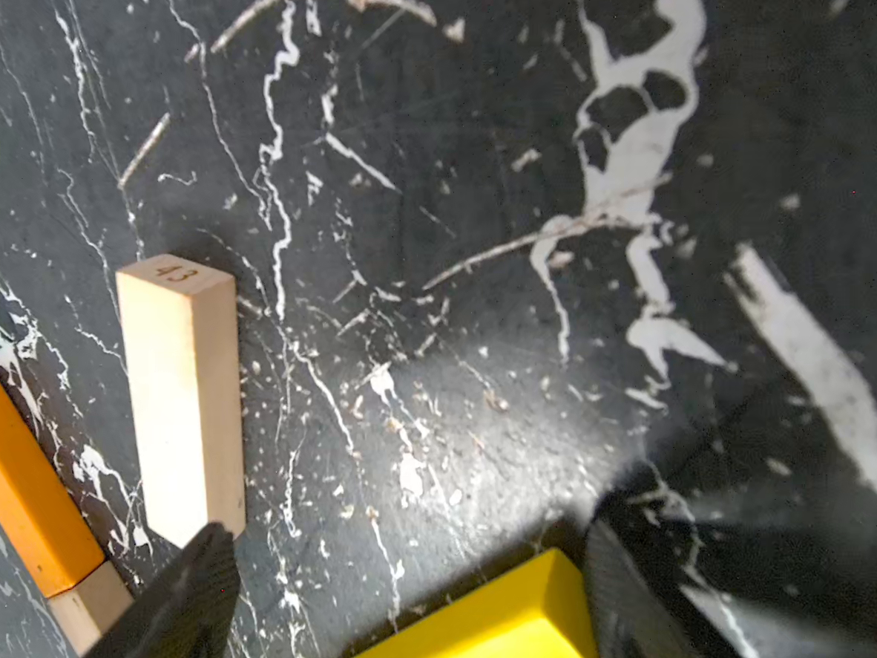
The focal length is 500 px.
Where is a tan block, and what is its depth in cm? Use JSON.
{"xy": [174, 294], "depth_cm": 11.1}
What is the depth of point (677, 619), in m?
0.069
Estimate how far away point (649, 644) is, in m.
0.072
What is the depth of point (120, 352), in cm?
15.5
